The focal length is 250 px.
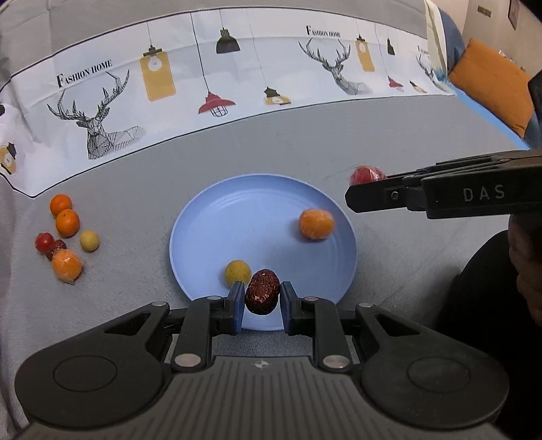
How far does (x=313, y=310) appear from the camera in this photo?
3.95 inches

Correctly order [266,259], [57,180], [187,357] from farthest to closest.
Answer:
1. [57,180]
2. [266,259]
3. [187,357]

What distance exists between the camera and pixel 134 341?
0.063 metres

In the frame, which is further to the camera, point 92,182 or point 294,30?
point 294,30

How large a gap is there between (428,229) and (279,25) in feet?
1.873

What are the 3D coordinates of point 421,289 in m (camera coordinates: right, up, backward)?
(0.187, -0.073, -0.249)

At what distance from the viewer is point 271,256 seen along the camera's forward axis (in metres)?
0.271

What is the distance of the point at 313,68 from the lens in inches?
21.98

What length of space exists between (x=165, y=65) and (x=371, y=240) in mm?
510

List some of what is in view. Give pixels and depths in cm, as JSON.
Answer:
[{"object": "wrapped orange", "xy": [316, 224], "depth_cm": 26.9}, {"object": "grey sheet", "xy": [305, 141], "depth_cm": 41.7}, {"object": "small yellow-green fruit", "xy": [238, 272], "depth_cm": 23.4}, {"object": "blue plate", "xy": [257, 216], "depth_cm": 30.2}, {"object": "wrinkly dried red date", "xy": [262, 296], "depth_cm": 13.6}]

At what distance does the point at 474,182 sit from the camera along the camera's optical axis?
72 millimetres

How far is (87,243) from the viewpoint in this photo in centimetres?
25.2

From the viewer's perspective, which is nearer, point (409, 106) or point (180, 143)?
point (180, 143)

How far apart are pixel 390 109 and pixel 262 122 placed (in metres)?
0.369

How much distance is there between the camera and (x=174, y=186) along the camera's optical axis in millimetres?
337

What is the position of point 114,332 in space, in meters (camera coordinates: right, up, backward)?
(-0.052, -0.037, -0.071)

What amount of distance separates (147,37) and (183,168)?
0.334 metres

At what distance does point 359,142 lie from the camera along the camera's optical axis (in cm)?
42.9
